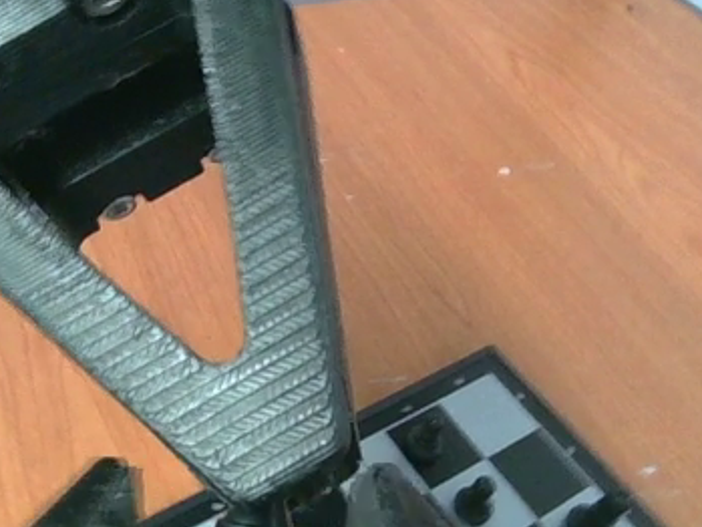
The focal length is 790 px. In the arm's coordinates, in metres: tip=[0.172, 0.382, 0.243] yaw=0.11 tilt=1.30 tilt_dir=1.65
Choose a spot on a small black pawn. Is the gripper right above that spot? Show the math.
Small black pawn: at (473, 501)
Going straight down, the gripper lands at: (254, 493)
Gap right in the picture ≈ 0.106 m
Gap up in the picture ≈ 0.107 m
Picture right, in the arm's axes = (cos(yaw), sin(yaw)) = (cos(0.11), sin(0.11)) = (0.994, 0.110)
Picture up, in the arm's axes = (-sin(yaw), cos(yaw)) = (-0.110, 0.994)
Move = gap right × picture right + gap up × picture up = 0.106 × (0.994, 0.110) + 0.107 × (-0.110, 0.994) = (0.094, 0.118) m
New position = tip + move = (0.172, 0.382) + (0.094, 0.118) = (0.266, 0.500) m
Length of the move = √(0.094² + 0.118²) = 0.151 m
Lined up (within 0.02 m)? 0.151 ≥ 0.02, so no
